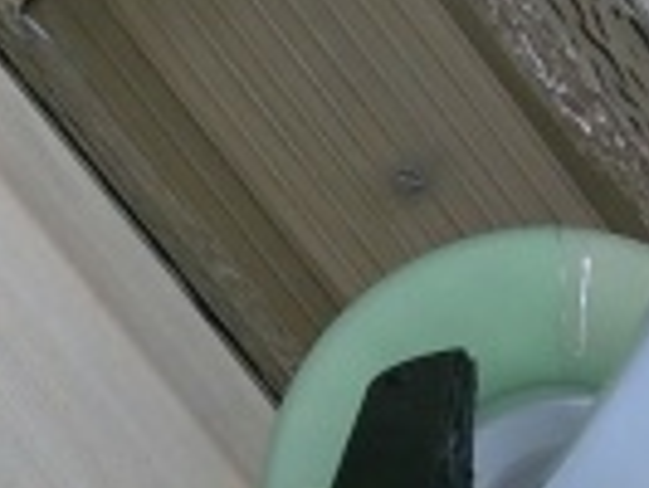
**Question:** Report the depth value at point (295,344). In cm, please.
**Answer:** 38.0 cm

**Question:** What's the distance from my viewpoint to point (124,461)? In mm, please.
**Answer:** 380 mm

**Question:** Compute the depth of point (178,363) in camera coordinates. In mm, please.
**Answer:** 382 mm

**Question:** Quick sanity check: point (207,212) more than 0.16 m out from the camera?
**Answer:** yes

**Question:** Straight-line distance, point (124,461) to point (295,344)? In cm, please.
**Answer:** 7.1 cm

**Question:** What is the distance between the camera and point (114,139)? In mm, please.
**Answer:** 389 mm

